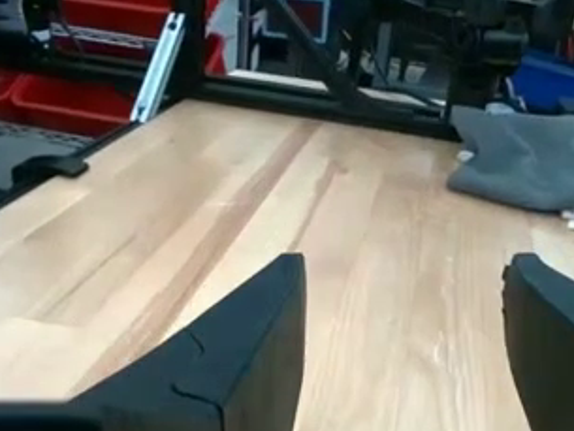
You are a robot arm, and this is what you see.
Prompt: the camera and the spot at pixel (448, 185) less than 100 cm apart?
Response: Yes.

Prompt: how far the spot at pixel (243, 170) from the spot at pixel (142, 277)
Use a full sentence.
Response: Measured in 3D, the distance from the spot at pixel (243, 170) to the spot at pixel (142, 277) is 0.212 m.

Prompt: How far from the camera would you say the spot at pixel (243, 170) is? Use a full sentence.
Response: From the viewpoint of this photo, the spot at pixel (243, 170) is 0.610 m away.

